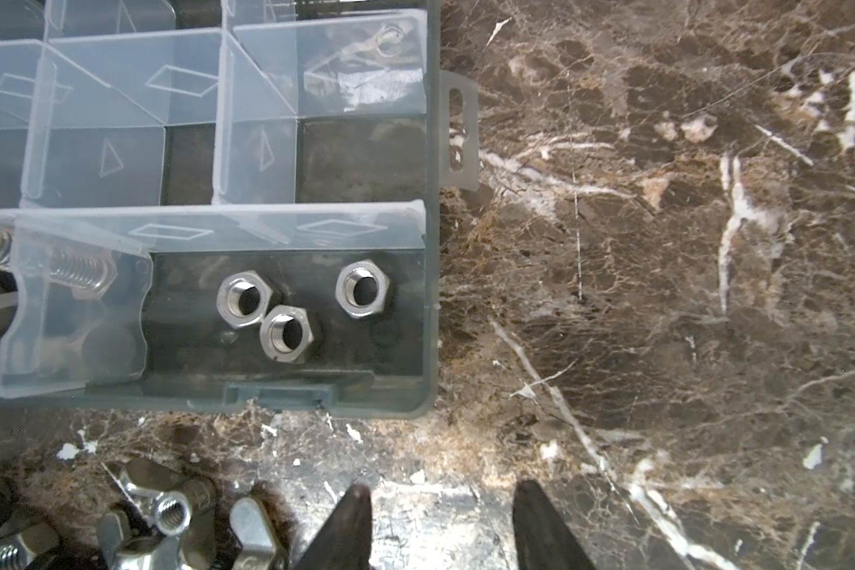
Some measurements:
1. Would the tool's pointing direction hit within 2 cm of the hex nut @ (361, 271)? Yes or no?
No
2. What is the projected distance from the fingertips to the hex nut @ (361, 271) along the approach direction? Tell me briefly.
Looks like 9 cm.
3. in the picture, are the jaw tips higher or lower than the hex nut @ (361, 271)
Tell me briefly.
In the picture, the jaw tips appear lower than the hex nut @ (361, 271).
